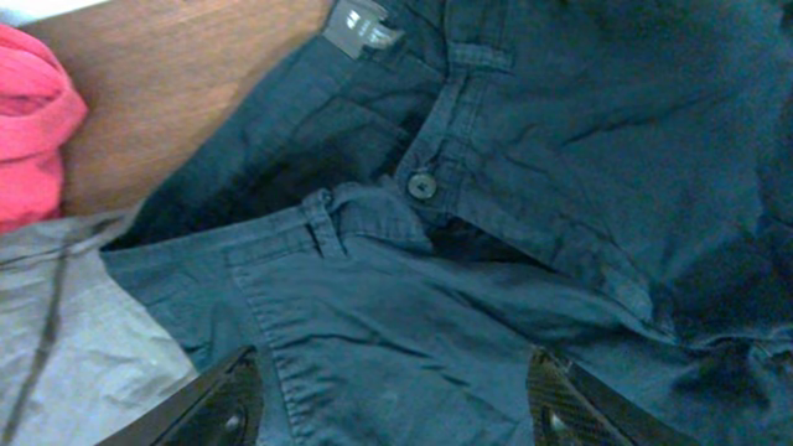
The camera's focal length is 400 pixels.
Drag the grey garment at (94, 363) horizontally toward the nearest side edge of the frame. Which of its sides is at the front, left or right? left
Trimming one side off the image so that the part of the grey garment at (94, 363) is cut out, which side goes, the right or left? left
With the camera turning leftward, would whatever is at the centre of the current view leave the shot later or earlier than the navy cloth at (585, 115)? later
